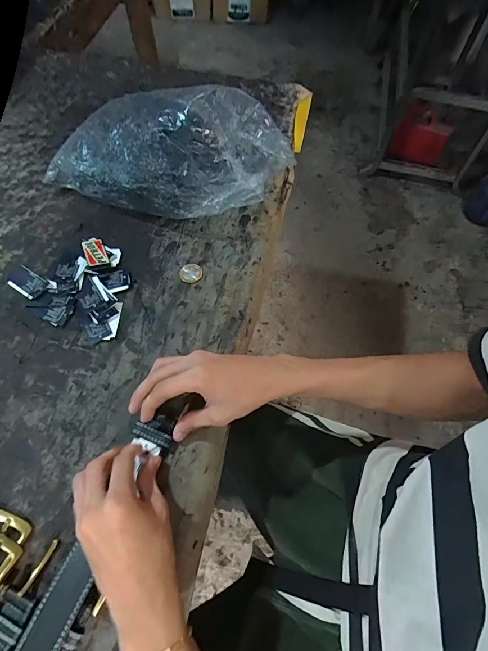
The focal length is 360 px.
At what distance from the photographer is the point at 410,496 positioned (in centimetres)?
35.5

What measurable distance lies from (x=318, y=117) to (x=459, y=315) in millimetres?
1156

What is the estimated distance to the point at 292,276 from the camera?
1405 millimetres

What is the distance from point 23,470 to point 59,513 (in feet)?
0.191

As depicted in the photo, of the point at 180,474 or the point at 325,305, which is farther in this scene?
the point at 325,305

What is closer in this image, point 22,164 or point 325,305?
point 22,164

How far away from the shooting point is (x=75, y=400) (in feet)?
1.325

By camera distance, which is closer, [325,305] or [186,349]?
[186,349]

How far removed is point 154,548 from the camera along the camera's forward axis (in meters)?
0.288

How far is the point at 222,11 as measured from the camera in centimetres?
191.1

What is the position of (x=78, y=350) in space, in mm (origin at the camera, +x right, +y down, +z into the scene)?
(-197, 30, 431)

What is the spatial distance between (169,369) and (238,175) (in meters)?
0.259

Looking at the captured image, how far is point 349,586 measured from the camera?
366 mm

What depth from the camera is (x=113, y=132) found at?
0.466m

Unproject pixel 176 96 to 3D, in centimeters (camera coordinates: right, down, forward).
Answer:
(-8.0, -27.2, 43.3)

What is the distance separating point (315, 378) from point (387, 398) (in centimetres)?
8.0

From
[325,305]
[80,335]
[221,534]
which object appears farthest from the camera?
[325,305]

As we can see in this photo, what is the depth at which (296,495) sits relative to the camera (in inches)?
18.14

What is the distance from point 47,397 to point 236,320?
23.3 centimetres

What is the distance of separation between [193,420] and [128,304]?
7.08 inches

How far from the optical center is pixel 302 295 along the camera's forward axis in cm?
137.9

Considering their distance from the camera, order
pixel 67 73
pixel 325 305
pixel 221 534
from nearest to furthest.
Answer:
pixel 67 73
pixel 221 534
pixel 325 305

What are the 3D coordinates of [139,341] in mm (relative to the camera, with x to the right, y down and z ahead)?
(-126, 19, 438)
